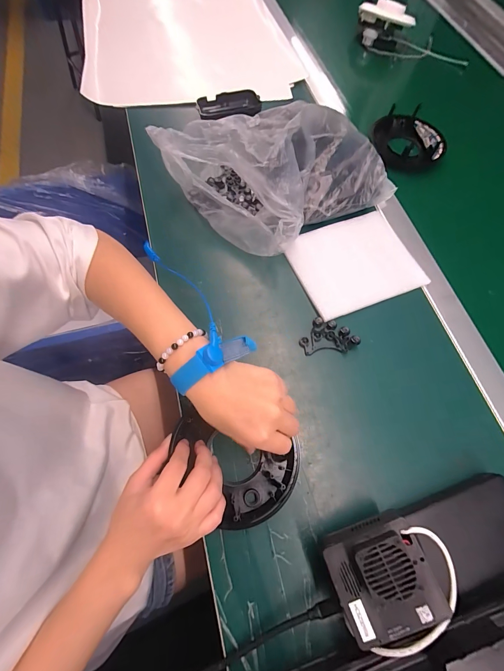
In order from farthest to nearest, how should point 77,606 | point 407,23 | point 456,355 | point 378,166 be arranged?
point 407,23 > point 378,166 > point 456,355 > point 77,606

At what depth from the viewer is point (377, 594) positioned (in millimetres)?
224

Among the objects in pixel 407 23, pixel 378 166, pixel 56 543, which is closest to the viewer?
pixel 56 543

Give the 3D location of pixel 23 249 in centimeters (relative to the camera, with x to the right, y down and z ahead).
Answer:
(-18.6, -7.0, 24.1)

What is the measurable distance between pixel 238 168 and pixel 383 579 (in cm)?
44.2

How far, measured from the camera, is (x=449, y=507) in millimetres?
285

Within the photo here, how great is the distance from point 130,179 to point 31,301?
1.712 ft

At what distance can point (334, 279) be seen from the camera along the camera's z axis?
40.1 centimetres

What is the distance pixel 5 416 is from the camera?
0.28 metres

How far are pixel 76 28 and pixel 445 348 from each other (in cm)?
235.9

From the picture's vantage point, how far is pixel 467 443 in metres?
0.33

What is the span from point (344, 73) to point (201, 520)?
0.89 meters

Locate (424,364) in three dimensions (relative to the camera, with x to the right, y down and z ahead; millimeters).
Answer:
(213, 36, 367)

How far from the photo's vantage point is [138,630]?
0.60m

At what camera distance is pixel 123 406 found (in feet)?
1.53

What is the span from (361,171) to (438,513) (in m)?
0.44

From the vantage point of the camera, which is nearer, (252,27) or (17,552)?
(17,552)

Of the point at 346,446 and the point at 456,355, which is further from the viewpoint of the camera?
the point at 456,355

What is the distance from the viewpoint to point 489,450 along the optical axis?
1.060 feet

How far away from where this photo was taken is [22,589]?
0.25 metres

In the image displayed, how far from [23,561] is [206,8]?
43.18 inches

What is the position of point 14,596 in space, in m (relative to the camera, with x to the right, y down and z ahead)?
(-0.196, 0.216, 0.245)

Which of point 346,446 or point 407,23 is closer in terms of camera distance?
point 346,446
